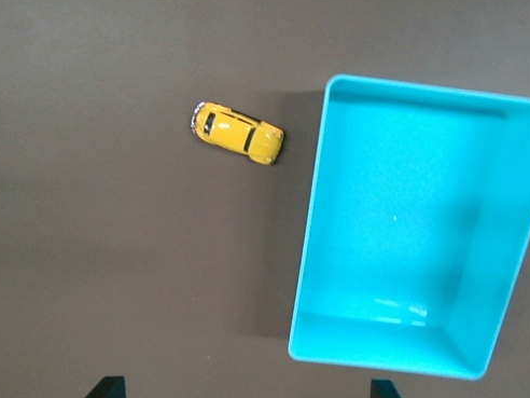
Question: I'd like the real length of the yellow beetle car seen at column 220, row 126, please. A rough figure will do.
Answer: 4 in

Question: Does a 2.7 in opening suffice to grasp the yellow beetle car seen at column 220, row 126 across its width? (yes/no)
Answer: yes

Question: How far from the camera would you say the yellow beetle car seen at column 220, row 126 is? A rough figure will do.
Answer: 19 in

